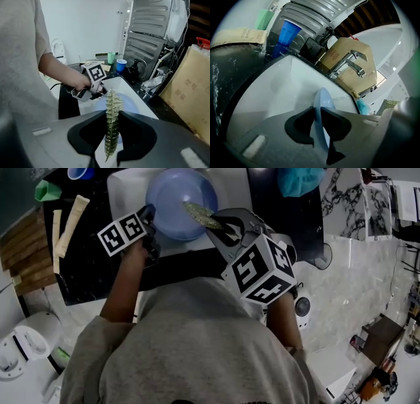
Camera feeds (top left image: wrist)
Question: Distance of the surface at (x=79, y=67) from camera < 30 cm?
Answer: no

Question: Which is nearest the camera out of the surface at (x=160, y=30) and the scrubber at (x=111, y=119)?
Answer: the scrubber at (x=111, y=119)

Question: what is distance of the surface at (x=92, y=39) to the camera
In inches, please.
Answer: 71 in

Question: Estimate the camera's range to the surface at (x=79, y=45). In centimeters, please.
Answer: 181 cm

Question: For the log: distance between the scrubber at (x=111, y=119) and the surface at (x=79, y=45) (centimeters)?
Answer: 227 cm

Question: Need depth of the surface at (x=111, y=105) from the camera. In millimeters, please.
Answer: 99 mm

